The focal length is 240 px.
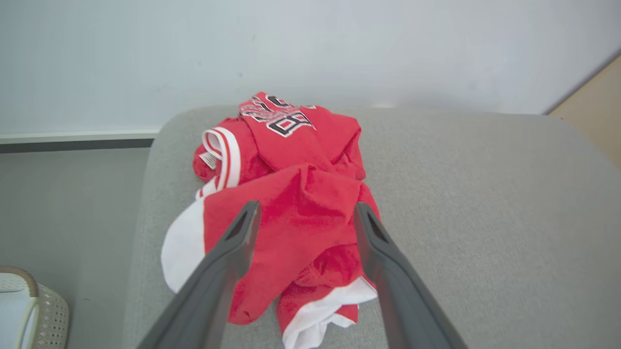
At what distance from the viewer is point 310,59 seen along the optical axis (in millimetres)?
520

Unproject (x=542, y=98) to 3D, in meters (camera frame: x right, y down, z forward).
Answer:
(0.668, -0.272, 0.628)

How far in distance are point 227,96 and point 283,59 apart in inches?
6.18

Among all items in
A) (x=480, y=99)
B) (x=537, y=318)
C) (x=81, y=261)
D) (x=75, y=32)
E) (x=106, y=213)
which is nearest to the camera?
(x=537, y=318)

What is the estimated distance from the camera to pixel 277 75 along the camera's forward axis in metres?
0.543

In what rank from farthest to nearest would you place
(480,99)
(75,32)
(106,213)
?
(480,99)
(106,213)
(75,32)

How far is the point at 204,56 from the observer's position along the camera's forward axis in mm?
486

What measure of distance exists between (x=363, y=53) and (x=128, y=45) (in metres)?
0.479

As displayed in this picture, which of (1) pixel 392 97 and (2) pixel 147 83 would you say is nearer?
(2) pixel 147 83

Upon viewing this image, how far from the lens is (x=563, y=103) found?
62.0cm

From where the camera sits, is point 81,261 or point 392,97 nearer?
point 81,261

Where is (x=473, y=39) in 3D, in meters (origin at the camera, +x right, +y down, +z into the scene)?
(0.369, -0.345, 0.499)

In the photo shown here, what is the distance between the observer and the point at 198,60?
0.488 meters

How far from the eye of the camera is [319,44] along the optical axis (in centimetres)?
49.6

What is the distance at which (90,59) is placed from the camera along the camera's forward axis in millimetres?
450

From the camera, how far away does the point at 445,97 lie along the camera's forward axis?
62.7cm

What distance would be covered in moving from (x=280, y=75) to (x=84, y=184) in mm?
563

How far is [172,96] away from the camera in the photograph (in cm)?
54.3

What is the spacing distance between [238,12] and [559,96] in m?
0.860

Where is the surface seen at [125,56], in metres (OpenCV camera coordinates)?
(-0.367, -0.277, 0.458)

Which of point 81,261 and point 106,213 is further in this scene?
point 106,213

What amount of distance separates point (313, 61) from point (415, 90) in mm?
283

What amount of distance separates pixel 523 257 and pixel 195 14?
0.626 meters
